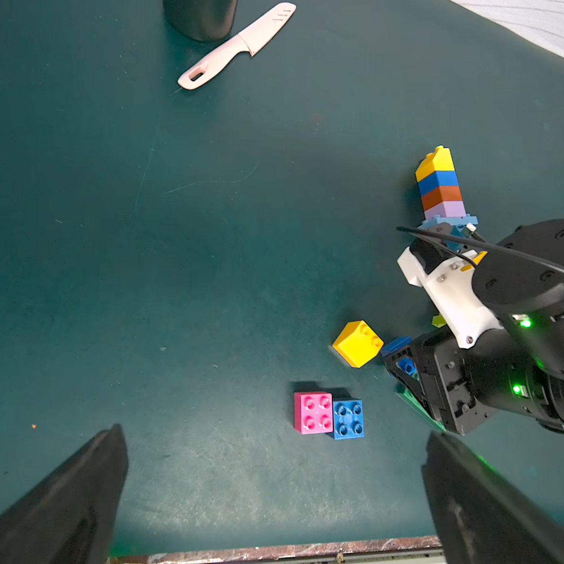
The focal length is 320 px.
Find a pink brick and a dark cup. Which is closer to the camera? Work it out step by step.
Pink brick: pixel (314, 417), depth ≈ 29.4 cm
Dark cup: pixel (201, 19), depth ≈ 33.1 cm
Depths: 29.4 < 33.1
Closer to the camera: pink brick
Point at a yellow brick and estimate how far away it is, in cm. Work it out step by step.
Pixel: (358, 345)
Endpoints: (343, 357), (371, 329)
Span in pixels = √((371 − 343)² + (357 − 329)²) = 40 px
Actual span ≈ 3.8 cm
Depth = focal length × actual span / span in pixels = 320 × 3.8 / 40 = 30.4 cm
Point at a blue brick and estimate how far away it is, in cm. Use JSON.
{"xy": [348, 407], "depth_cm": 31.0}
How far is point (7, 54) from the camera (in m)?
0.29
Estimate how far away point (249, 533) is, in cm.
27.2
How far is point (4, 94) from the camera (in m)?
0.29
